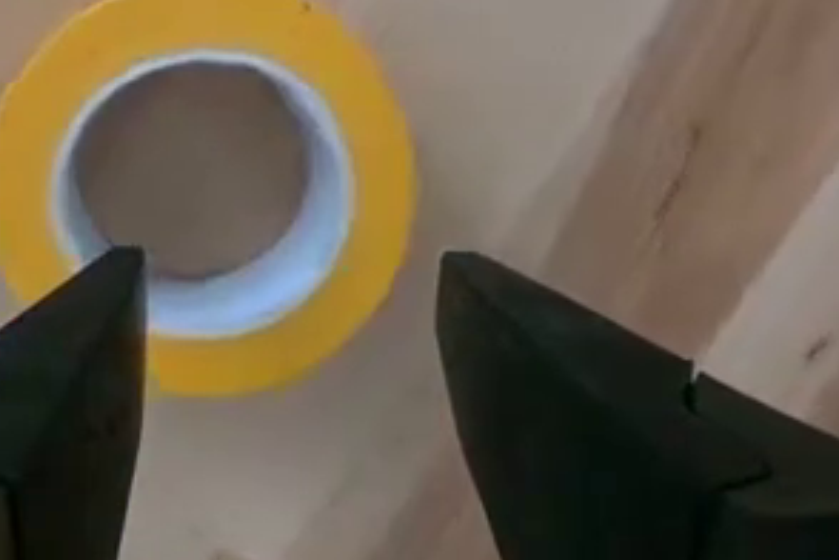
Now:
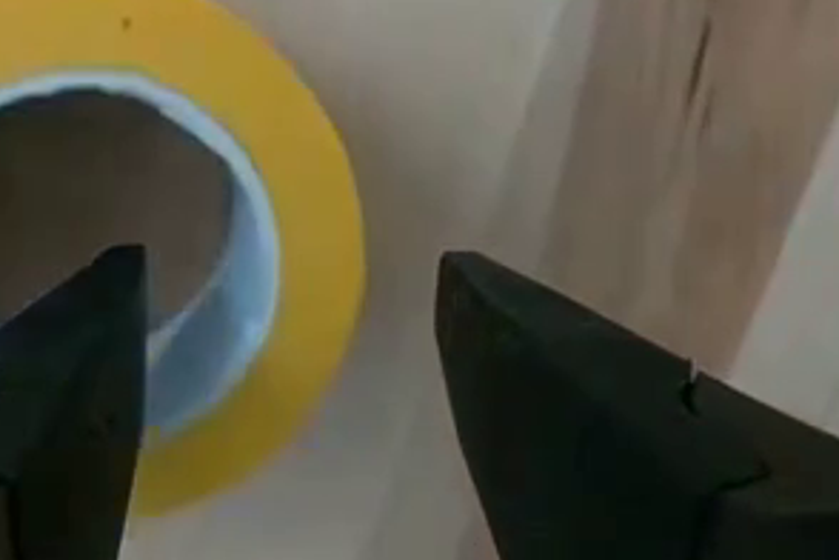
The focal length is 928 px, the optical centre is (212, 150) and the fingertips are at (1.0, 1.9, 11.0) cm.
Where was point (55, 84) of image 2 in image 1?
[227, 57]
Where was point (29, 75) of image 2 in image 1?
[210, 47]
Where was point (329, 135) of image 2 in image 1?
[406, 147]
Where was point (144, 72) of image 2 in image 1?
[290, 66]
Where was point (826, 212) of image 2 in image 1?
[743, 334]
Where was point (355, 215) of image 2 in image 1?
[409, 206]
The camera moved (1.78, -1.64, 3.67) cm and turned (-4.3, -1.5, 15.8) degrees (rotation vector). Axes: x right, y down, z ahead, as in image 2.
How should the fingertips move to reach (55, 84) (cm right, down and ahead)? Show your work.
Same point in image 1: (227, 57)
Lens distortion: small
Without the rotation = (227, 57) rotated by (4.3, 1.5, -15.8) degrees = (216, -17)
Shift in x = 216 - 55 = 161 px
Pixels from centre = 216 - 212 = 4 px
Depth = (focal length * move right - pixels from centre * move ahead) / shift = (928 * 1.78 - 4 * 3.67) / 161 = (1651.84 - 14.68) / 161 = 1637.16 / 161 = 10.2 cm
Right of the camera = (x - centre x) * depth / focal length = (55 - 212) * 10.2 / 928 = -1.7 cm
Down from the camera = (y - centre y) * depth / focal length = (84 - 150) * 10.2 / 928 = -0.7 cm
Offset = (right, down, depth) - fingertips = (-1.7, -0.7, 10.2) - (1.0, 1.9, 11.0) = (-2.7, -2.6, -0.8) cm
Between the fingers? no
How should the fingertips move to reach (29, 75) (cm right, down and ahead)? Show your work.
Same point in image 1: (210, 47)
Lens distortion: small
Without the rotation = (210, 47) rotated by (4.3, 1.5, -15.8) degrees = (196, -22)
Shift in x = 196 - 29 = 167 px
Pixels from centre = 196 - 212 = -16 px
Depth = (focal length * move right - pixels from centre * move ahead) / shift = (928 * 1.78 - (-16) * 3.67) / 167 = (1651.84 - (-58.72)) / 167 = 1710.56 / 167 = 10.2 cm
Right of the camera = (x - centre x) * depth / focal length = (29 - 212) * 10.2 / 928 = -2.0 cm
Down from the camera = (y - centre y) * depth / focal length = (75 - 150) * 10.2 / 928 = -0.8 cm
Offset = (right, down, depth) - fingertips = (-2.0, -0.8, 10.2) - (1.0, 1.9, 11.0) = (-3.0, -2.7, -0.8) cm
Between the fingers? no
